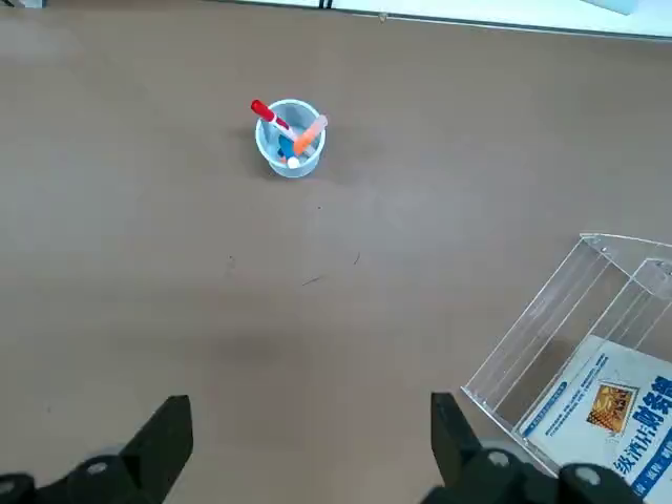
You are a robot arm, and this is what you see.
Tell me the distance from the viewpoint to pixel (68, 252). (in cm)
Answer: ~61.1 cm
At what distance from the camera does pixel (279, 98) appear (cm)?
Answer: ~62.2 cm
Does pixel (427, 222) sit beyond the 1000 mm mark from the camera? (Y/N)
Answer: N
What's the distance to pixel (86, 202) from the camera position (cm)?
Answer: ~61.2 cm
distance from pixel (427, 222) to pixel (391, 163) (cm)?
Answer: ~10.8 cm
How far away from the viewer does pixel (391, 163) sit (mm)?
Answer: ~631 mm
